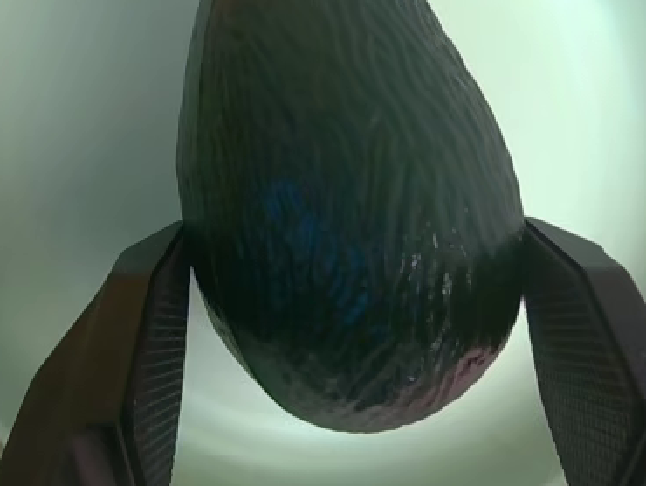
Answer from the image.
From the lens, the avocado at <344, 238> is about 9.4 cm away.
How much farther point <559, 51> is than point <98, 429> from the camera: 11.1 cm.
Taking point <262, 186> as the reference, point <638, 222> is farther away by 9.0 cm.
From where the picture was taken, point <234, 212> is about 9.9 cm away.
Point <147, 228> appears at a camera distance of 16.0 cm.
